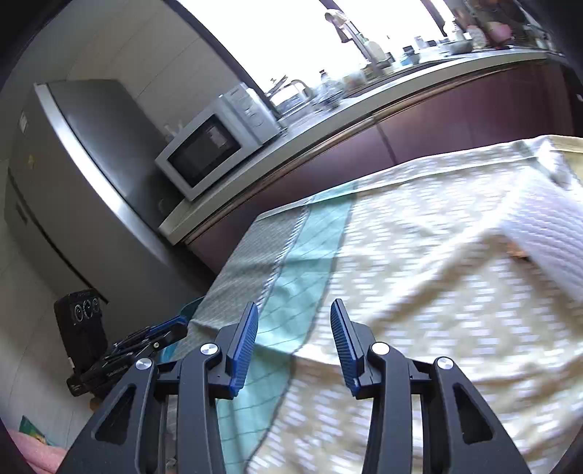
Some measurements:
Relative to the camera, pixel (256, 80) sits at a depth of 93.4 cm.
Pixel (158, 88) appears at a camera distance of 78.5 cm.
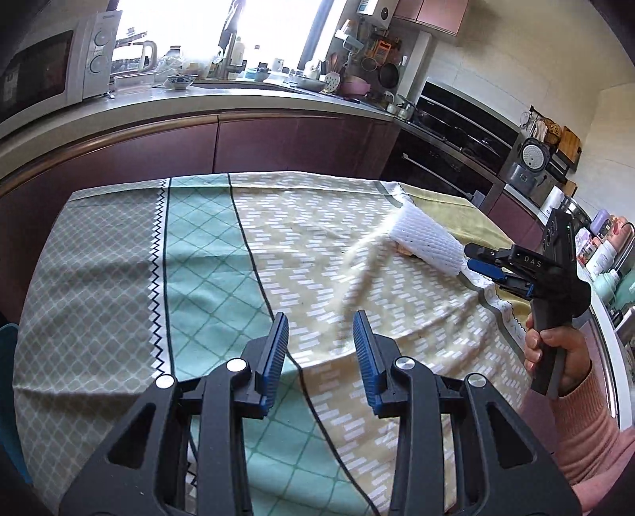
Relative to the camera, pixel (285, 266) sits at a depth of 23.3 cm.
Pixel (222, 251) appears at a camera distance of 21.8 cm.
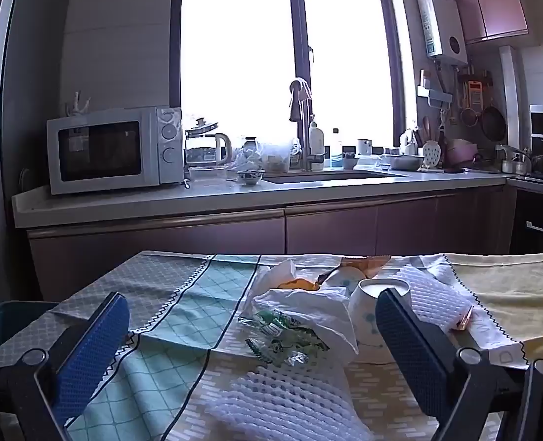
Relative to the camera, pixel (381, 21) sits at a depth of 163.8 cm.
Pixel (388, 37) appears at a camera distance of 167.1 cm.
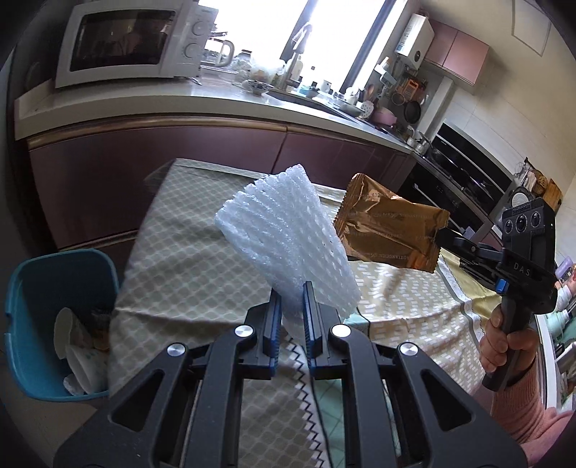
Relative to the camera, pixel (153, 107) sits at a depth of 33.7 cm.
Pixel (198, 342) appears at a camera distance of 15.0 cm.
